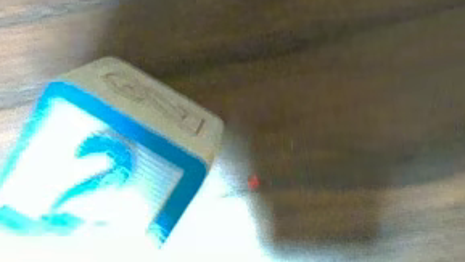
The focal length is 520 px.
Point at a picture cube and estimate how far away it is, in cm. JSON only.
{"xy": [108, 166], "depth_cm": 8.8}
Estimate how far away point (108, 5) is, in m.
0.11
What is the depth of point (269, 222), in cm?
12.6
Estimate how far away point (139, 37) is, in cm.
11.1
